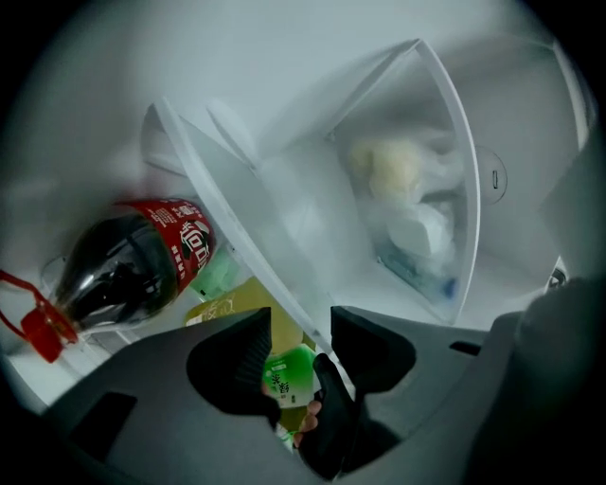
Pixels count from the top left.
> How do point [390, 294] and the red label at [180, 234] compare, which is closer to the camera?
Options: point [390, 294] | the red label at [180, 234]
the red label at [180, 234]
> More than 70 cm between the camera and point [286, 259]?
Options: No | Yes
No
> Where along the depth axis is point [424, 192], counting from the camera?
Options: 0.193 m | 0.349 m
0.193 m
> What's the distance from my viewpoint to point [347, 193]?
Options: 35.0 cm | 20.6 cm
35.0 cm
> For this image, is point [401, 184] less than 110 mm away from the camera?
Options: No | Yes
No
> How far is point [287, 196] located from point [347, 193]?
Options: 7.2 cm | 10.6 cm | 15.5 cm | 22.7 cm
15.5 cm
